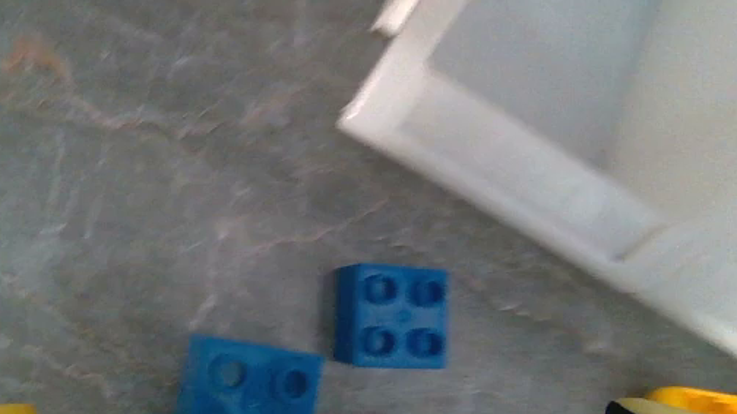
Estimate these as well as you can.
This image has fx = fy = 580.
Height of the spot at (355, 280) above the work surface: 1.7 centimeters
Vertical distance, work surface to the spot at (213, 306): 0.0 centimeters
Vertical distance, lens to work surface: 18.6 centimeters
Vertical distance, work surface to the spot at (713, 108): 5.0 centimeters
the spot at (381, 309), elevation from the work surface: 2.0 centimeters
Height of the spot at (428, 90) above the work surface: 4.3 centimeters
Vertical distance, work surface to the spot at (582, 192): 4.2 centimeters
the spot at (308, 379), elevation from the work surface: 4.1 centimeters
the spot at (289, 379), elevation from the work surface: 3.8 centimeters
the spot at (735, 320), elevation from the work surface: 3.7 centimeters
